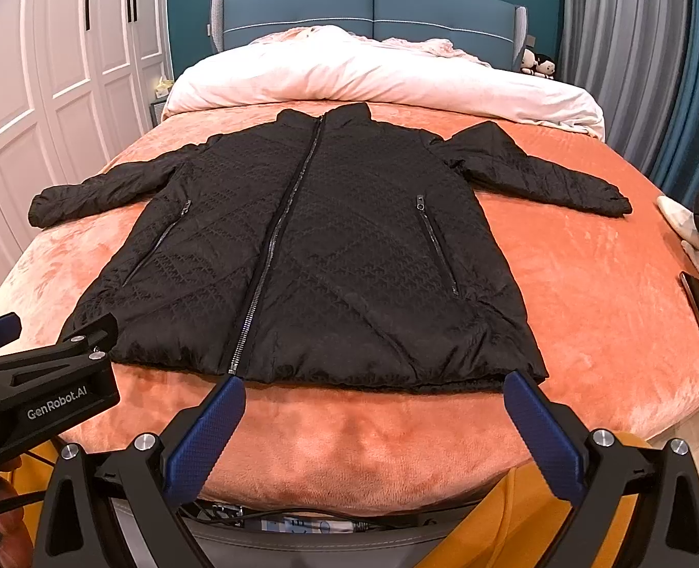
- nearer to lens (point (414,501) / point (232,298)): point (414,501)
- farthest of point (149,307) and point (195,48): point (195,48)
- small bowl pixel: can't see any small bowl
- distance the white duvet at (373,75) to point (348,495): 1.046 m
